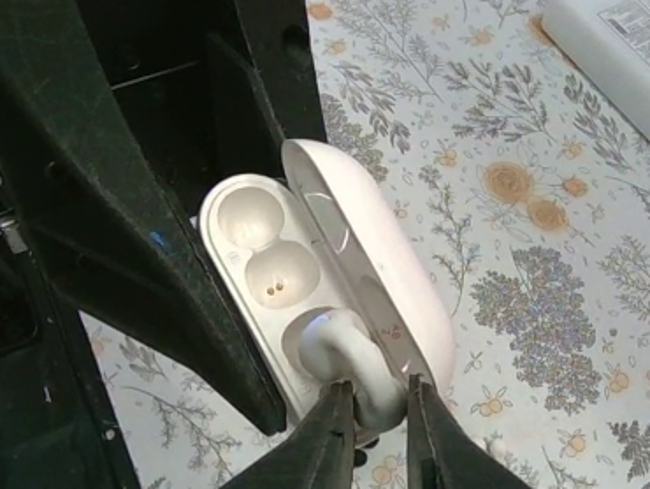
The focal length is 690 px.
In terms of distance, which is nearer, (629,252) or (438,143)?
(629,252)

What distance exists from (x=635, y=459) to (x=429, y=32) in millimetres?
401

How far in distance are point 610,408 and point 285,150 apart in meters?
0.388

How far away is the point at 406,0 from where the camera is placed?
64.8 cm

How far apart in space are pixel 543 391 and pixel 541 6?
38.0 cm

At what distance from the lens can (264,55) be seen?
166 millimetres

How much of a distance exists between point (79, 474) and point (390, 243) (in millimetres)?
362

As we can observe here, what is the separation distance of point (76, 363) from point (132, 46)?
0.342 m

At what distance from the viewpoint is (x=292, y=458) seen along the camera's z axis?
0.098 metres

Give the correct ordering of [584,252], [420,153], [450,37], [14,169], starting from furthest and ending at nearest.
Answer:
[450,37], [420,153], [584,252], [14,169]

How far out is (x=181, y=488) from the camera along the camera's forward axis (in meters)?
0.426

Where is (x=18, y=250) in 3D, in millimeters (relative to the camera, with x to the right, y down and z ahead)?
(-214, 6, 505)

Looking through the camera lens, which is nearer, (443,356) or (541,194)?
(443,356)

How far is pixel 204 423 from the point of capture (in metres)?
0.447

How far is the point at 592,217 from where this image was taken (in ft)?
1.754

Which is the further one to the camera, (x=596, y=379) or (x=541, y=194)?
(x=541, y=194)

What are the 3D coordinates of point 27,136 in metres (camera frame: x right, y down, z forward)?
(-0.065, -0.023, 0.161)

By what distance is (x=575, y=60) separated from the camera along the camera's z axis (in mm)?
608

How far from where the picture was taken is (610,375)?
468mm

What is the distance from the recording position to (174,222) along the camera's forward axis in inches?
6.02

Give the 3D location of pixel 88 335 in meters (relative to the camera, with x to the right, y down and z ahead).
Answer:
(-0.158, 0.062, 0.477)

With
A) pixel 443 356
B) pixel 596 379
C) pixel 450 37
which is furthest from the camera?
pixel 450 37

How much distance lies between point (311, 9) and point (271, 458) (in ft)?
1.933
